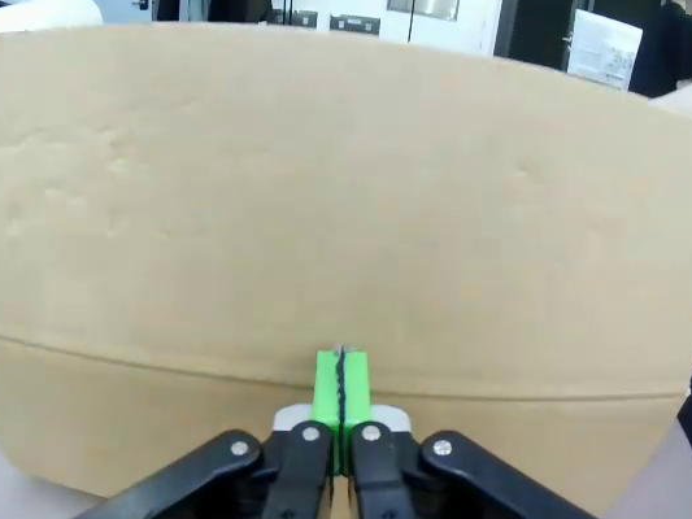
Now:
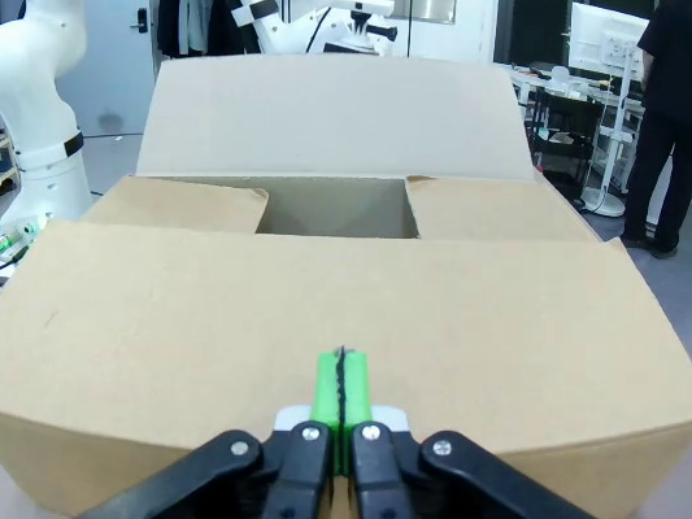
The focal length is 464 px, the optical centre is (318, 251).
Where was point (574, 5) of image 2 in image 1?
[577, 11]
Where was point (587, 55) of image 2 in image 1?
[587, 62]
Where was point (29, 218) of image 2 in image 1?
hidden
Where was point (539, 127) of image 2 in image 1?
hidden
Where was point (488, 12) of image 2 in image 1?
[491, 11]
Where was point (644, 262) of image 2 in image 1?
hidden
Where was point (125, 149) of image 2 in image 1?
hidden
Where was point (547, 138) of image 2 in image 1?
hidden
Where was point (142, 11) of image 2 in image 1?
out of view
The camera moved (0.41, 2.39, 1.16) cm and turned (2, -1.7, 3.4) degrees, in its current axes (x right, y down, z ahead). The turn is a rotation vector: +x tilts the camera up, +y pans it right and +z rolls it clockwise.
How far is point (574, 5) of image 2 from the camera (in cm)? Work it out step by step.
In image 1: (577, 11)
Lens distortion: too large to triangulate
Depth: about 216.9 cm
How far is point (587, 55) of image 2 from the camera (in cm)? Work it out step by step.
In image 1: (587, 62)
Lens distortion: too large to triangulate
Depth: about 226.0 cm
